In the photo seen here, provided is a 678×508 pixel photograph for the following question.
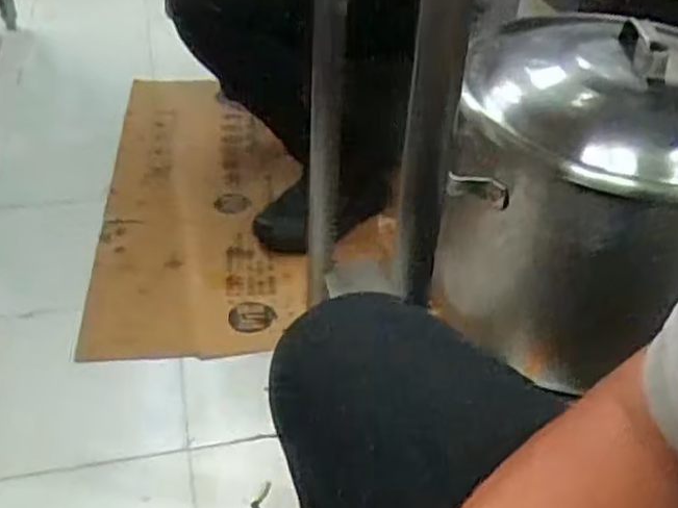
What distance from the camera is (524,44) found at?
916mm

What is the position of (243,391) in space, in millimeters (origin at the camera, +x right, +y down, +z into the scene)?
(-135, 196, 1077)

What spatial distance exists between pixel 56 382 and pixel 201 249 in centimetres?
31.0

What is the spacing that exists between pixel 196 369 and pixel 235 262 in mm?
223

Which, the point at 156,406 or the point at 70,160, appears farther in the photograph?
the point at 70,160

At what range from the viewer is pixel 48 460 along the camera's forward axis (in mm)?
1000

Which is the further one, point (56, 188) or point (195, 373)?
point (56, 188)

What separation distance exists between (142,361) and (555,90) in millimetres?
664

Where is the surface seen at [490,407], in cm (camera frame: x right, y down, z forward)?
(9.7, 9.9, 48.3)

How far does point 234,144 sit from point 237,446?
775 millimetres

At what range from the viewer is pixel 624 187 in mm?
734

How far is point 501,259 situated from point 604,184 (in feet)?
0.591

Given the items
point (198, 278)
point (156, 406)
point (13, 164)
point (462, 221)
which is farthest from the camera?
point (13, 164)

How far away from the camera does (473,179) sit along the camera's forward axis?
81.1 centimetres

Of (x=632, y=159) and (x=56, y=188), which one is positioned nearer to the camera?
(x=632, y=159)

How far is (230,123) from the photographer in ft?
5.326

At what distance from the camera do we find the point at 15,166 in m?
1.398

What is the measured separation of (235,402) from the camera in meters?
1.072

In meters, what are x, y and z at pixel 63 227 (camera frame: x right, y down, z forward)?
(-0.487, -0.046, 1.363)

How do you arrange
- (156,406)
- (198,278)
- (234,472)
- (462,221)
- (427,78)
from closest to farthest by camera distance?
(427,78) → (462,221) → (234,472) → (156,406) → (198,278)

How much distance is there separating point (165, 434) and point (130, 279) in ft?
0.898

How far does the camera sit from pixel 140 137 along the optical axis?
5.048 ft

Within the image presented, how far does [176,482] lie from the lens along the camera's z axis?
0.923 m
